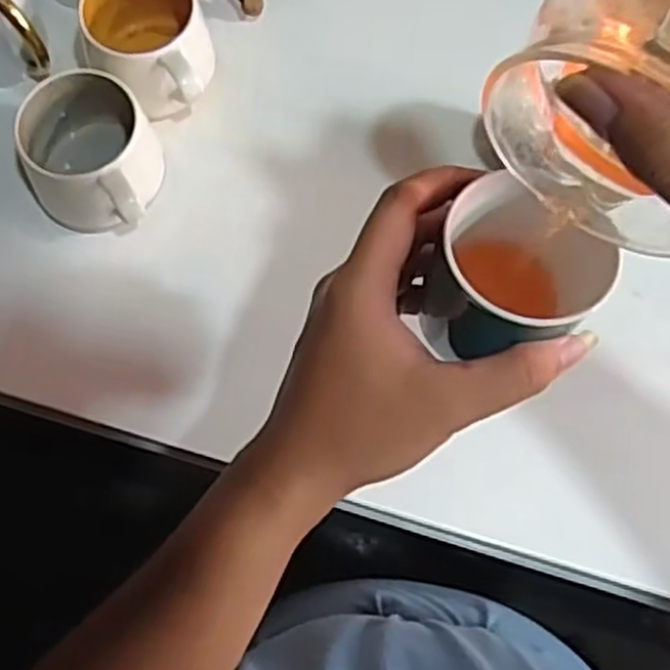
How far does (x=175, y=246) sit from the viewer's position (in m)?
0.534

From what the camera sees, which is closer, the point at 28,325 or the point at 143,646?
the point at 143,646

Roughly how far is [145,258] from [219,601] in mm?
285

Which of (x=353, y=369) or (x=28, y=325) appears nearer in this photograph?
(x=353, y=369)

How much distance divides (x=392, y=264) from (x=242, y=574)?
0.136 metres

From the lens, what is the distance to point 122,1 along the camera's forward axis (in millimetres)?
540

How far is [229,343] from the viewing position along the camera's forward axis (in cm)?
50.6

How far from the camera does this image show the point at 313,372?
0.311 meters

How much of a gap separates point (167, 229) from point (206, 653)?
30.6cm

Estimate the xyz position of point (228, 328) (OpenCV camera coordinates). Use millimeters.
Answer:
(-70, -5, 505)

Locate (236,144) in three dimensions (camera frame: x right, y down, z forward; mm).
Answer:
(-72, -138, 559)

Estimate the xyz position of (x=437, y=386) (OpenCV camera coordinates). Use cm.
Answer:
(3.8, 1.9, 30.1)

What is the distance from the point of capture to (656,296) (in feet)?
1.699

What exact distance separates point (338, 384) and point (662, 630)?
1215mm

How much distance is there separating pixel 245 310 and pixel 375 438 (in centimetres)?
22.7

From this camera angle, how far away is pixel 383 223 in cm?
30.7

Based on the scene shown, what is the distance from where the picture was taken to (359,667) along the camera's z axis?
1.086 ft

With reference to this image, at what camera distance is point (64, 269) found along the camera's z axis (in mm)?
524

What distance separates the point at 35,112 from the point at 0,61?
0.282 feet

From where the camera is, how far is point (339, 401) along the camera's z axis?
30.4 cm
